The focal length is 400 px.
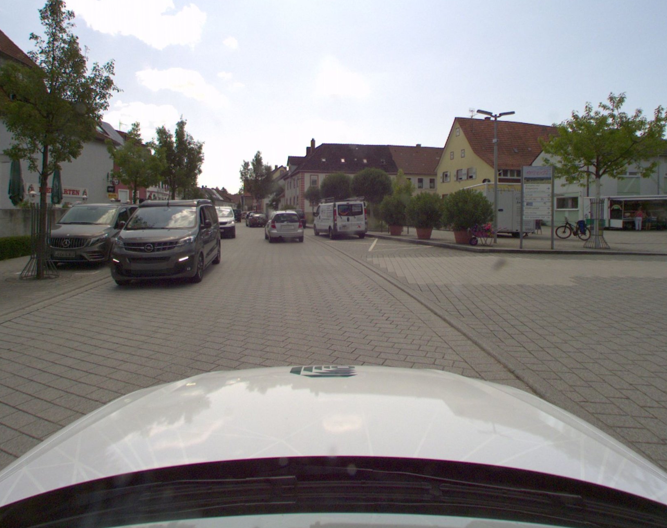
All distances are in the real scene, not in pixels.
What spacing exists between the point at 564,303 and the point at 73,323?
25.2 feet

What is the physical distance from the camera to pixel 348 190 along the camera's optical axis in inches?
1307

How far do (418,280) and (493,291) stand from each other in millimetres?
1633

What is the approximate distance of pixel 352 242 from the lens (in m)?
19.4

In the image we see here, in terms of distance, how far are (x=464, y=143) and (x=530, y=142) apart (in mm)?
9044

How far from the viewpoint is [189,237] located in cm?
899

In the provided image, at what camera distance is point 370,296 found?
7574 mm

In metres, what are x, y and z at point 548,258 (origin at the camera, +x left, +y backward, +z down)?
(-6.59, -12.59, -0.23)

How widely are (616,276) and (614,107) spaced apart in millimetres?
6899

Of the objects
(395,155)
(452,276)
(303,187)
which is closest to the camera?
(452,276)

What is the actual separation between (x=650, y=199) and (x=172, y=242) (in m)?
33.8

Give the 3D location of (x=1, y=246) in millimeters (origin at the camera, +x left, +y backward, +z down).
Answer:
(10658, -12287, -560)

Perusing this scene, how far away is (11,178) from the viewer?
17.3 m

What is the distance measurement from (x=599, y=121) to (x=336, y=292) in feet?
36.0

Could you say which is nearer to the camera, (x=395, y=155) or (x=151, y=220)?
(x=151, y=220)

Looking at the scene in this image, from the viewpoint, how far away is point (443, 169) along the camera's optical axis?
167ft

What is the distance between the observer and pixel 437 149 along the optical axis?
63789 millimetres

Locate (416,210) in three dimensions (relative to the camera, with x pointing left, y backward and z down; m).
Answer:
(-3.71, -17.93, -2.43)

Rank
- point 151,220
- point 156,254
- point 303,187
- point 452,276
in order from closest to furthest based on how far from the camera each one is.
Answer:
point 156,254 < point 452,276 < point 151,220 < point 303,187

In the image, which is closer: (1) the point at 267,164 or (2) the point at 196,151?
(2) the point at 196,151

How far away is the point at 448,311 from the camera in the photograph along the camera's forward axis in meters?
6.22

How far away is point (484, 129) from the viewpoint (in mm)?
47335

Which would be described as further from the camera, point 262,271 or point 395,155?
point 395,155
